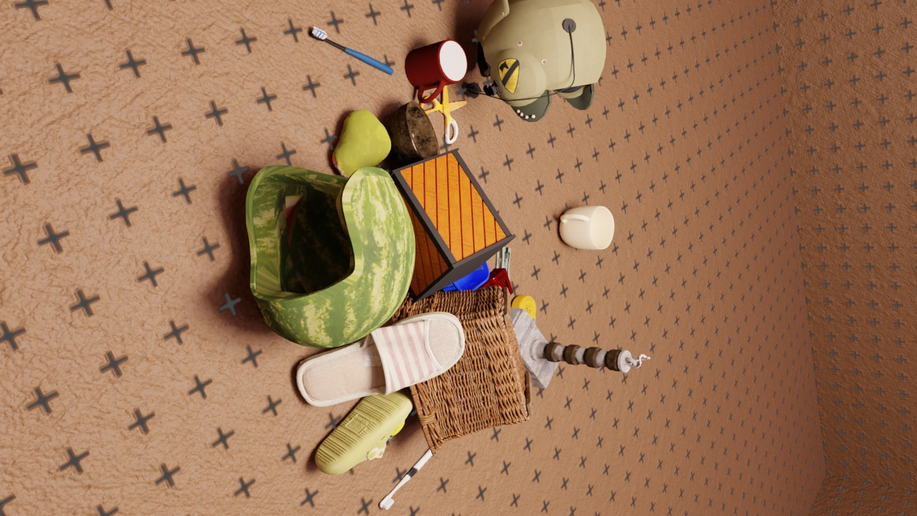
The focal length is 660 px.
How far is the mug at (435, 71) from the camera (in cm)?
114.1
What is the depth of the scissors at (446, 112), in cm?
121.3
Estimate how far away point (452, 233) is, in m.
0.98
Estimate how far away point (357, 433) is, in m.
1.01
